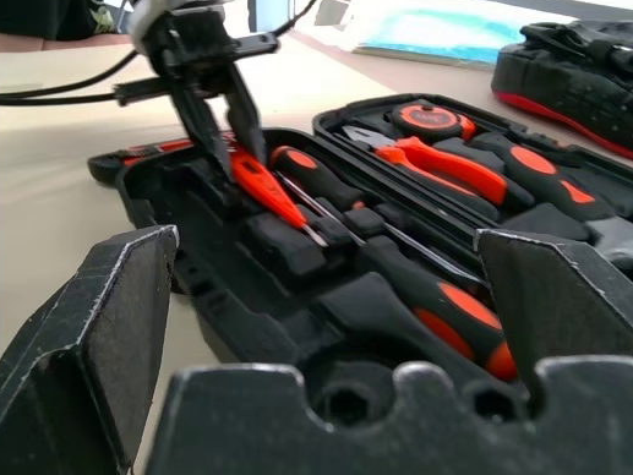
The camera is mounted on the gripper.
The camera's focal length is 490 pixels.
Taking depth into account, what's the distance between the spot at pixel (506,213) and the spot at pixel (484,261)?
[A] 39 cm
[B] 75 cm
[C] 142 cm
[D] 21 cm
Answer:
D
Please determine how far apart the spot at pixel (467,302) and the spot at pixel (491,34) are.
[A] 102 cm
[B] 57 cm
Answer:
B
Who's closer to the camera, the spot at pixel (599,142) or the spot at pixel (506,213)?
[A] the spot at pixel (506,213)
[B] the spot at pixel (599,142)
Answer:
A
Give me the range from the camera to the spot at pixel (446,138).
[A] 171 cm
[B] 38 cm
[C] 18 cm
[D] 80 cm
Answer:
B
